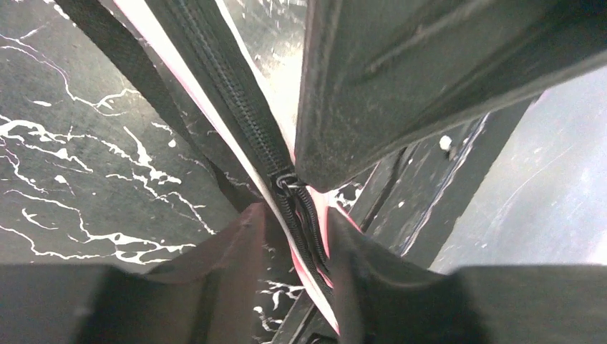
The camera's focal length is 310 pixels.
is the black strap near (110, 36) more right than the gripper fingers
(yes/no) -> No.
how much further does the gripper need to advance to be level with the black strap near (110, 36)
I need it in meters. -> 0.150 m.
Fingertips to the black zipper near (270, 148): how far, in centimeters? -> 5.7 cm.
